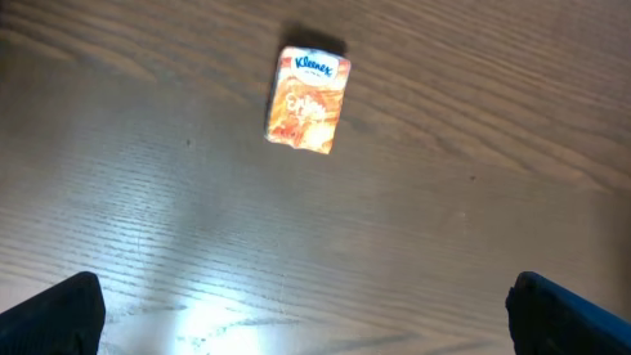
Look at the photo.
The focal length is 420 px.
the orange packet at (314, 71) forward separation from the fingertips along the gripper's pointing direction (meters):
0.234
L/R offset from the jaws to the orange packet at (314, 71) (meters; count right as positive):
0.009
